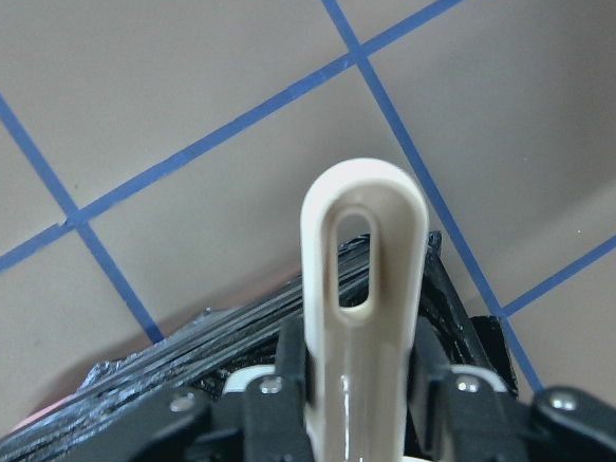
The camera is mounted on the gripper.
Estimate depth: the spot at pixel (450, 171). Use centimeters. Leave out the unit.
41.6
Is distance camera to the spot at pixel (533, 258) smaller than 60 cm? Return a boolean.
true
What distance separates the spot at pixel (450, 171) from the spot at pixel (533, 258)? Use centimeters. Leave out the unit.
10.7
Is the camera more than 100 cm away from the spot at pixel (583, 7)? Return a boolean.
false
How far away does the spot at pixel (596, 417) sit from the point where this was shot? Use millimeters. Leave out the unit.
98
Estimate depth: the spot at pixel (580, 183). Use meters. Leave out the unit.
0.429
